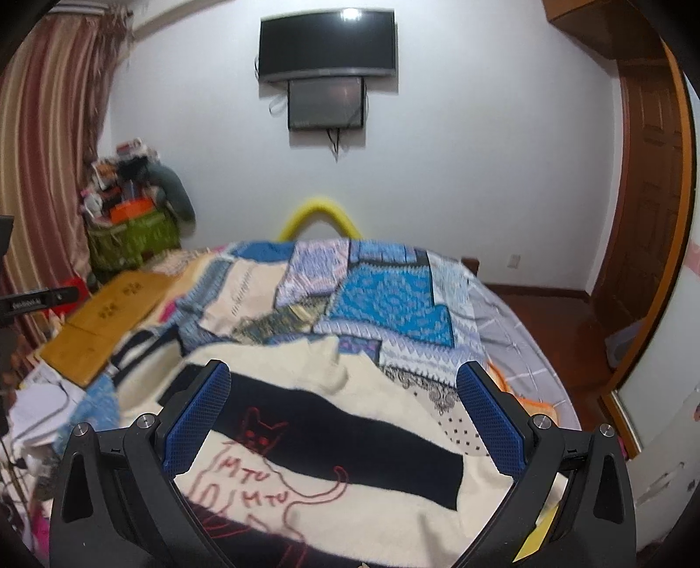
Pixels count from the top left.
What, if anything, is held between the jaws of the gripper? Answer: The gripper does not appear to be holding anything between its jaws.
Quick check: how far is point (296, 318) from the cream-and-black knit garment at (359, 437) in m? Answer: 0.325 metres
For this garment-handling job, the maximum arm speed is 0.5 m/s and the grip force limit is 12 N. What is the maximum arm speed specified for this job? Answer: The maximum arm speed specified for this job is 0.5 m/s.
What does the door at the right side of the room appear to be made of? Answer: The door appears to be made of brown wood.
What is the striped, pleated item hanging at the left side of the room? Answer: A curtain
